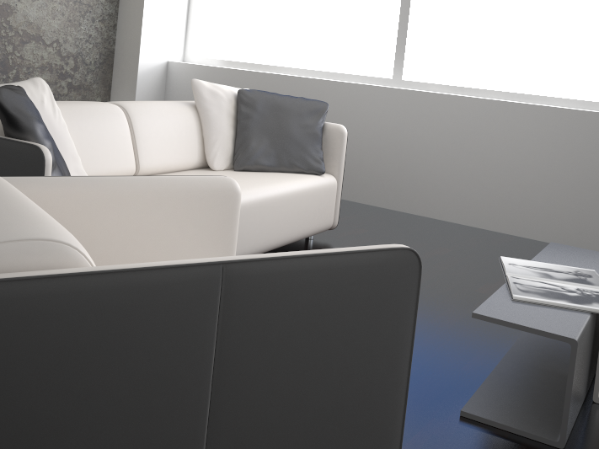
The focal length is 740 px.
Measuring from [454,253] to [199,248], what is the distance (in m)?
2.53

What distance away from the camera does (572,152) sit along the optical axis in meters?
4.68

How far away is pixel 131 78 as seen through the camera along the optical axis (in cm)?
602

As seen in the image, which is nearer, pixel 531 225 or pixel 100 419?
pixel 100 419

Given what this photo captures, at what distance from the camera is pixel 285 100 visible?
416 cm

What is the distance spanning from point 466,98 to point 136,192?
3.53 metres

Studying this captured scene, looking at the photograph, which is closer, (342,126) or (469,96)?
(342,126)

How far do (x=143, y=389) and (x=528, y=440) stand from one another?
139 cm

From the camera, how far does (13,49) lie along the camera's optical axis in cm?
524

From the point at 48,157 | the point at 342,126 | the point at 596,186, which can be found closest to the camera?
the point at 48,157

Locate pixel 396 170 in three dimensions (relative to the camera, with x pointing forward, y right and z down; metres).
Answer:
(5.31, 0.69, -0.38)

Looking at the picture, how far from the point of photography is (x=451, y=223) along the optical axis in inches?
202

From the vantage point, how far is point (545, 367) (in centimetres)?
273

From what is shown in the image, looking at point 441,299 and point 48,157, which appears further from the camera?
point 441,299

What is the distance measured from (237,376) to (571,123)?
12.8 feet

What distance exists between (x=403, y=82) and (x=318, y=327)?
13.9 feet

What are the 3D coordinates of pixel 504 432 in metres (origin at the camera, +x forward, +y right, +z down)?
(2.26, 0.59, 0.59)

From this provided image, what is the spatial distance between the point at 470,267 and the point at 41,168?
2479 mm

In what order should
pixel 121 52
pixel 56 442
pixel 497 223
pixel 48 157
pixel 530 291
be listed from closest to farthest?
pixel 56 442
pixel 48 157
pixel 530 291
pixel 497 223
pixel 121 52

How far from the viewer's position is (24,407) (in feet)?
3.66

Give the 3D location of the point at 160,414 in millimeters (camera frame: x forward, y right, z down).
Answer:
(1250, -222, 298)

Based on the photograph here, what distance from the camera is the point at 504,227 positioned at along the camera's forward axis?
4980mm

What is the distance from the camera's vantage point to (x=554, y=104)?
4.88 m
